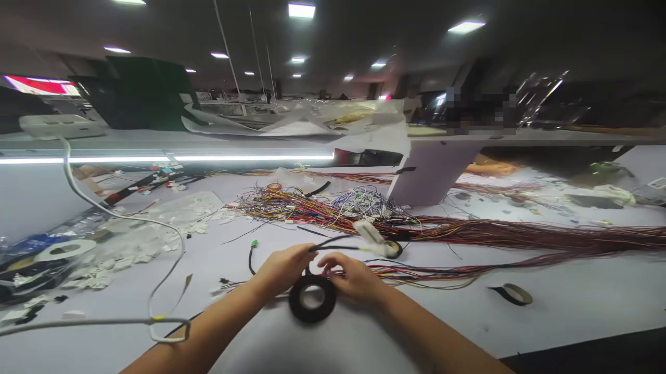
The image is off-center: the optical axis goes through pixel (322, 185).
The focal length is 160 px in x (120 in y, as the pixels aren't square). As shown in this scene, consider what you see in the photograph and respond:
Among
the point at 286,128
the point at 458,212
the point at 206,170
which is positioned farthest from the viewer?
the point at 206,170

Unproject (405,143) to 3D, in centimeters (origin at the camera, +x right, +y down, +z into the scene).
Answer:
(14.1, -9.5, 27.8)

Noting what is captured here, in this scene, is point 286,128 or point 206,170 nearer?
point 286,128

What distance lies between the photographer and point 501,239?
1.589ft

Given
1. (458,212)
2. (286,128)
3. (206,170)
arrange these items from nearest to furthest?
(286,128) < (458,212) < (206,170)

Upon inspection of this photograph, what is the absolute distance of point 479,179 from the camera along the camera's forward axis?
86.9 cm

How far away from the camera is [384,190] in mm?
614

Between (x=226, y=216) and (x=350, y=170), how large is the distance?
23.80 inches

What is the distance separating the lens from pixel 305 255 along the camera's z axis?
283mm

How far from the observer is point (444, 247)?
17.76 inches

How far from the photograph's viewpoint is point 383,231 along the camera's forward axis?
0.485 meters

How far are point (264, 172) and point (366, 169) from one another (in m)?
0.529

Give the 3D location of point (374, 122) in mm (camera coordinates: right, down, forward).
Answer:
(122, -195, 383)

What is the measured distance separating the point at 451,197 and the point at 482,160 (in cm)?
72.1

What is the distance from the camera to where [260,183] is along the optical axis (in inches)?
29.22

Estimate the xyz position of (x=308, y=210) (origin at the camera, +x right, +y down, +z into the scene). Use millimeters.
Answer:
(-43, 110, 545)

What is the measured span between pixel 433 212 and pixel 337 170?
0.466m

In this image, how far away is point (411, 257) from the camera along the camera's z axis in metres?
0.418

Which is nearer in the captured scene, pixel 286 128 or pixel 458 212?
pixel 286 128

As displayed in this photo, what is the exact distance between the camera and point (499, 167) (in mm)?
896

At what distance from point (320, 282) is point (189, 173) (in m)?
0.888

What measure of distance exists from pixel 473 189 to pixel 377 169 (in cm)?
45.0
